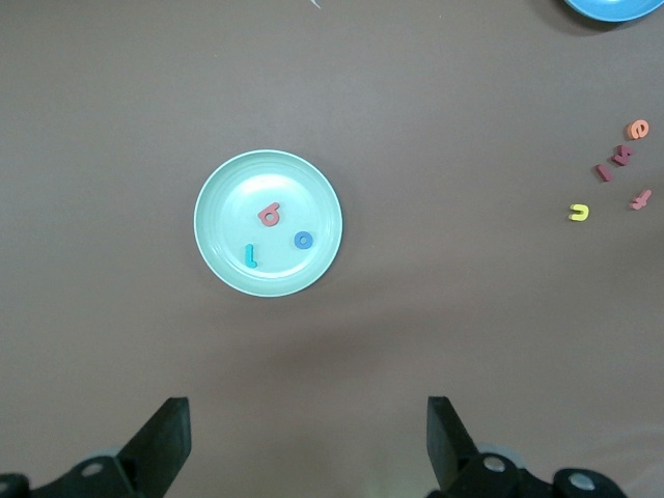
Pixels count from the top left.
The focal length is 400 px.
distance from camera to the surface at (x=246, y=38) (mm)?
~523 millimetres
distance from camera to the surface at (x=137, y=324) (mm)?
~574 millimetres
distance from camera to the surface at (x=507, y=260) (mm)?
~590 millimetres
distance from camera to the surface at (x=358, y=219) (mm)?
~569 millimetres
distance from camera to the surface at (x=640, y=237) (mm)?
~596 millimetres
distance from camera to the surface at (x=24, y=426) (mm)?
~589 millimetres
camera to the surface at (x=45, y=396) distance pls
Use mm.
~583 millimetres
